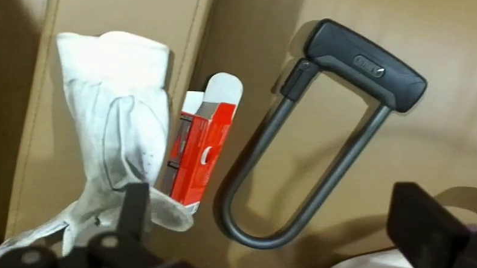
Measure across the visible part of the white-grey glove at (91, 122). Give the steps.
Real size ≈ 12.3 cm
Edges: (89, 36), (95, 227)
Apparent size = sqrt((95 - 89)^2 + (227 - 36)^2) = 191 px
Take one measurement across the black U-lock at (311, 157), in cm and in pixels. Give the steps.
Real size ≈ 27.8 cm
Edges: (258, 248), (377, 45)
Apparent size = sqrt((377 - 258)^2 + (248 - 45)^2) = 235 px
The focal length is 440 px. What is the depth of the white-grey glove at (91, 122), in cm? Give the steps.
Depth = focal length * real size / apparent size = 440 * 12.3 / 191 = 28.3 cm
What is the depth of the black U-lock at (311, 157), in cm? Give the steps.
Depth = focal length * real size / apparent size = 440 * 27.8 / 235 = 52.1 cm
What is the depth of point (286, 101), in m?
0.510
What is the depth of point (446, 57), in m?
0.513
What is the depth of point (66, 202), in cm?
31.3
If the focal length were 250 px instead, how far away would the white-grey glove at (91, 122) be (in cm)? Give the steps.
Depth = focal length * real size / apparent size = 250 * 12.3 / 191 = 16.1 cm
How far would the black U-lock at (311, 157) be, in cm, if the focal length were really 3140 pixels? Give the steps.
Depth = focal length * real size / apparent size = 3140 * 27.8 / 235 = 371.5 cm
